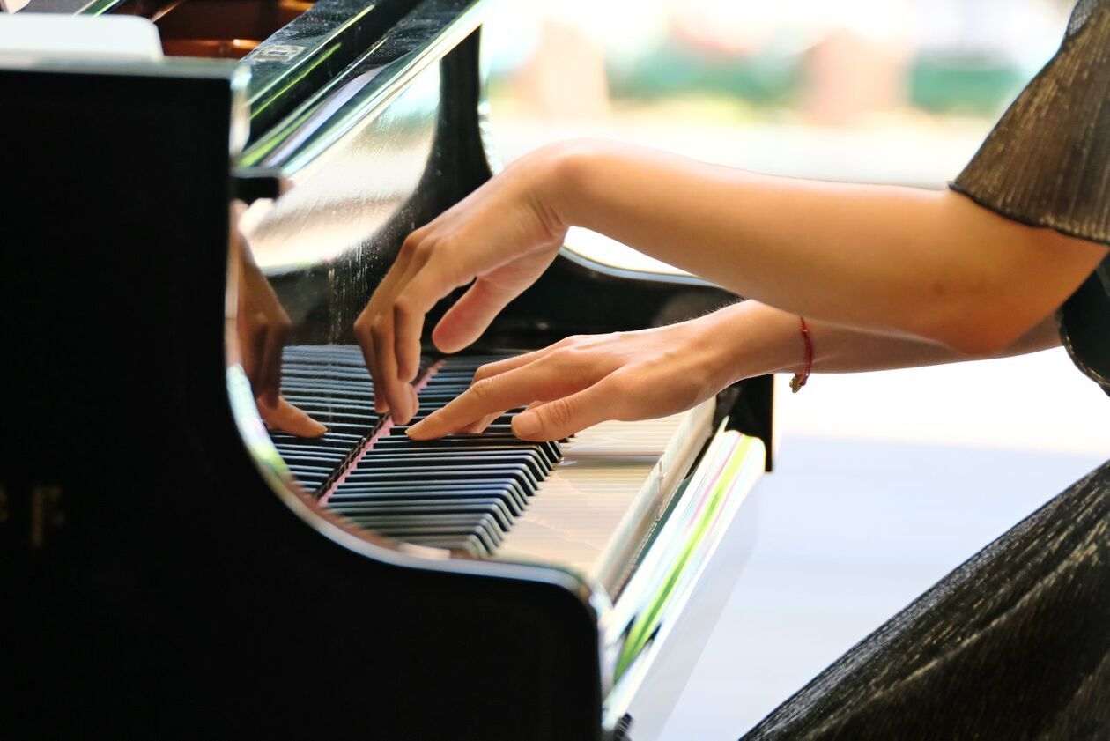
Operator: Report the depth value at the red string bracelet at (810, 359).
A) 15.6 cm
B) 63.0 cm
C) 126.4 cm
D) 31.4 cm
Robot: C
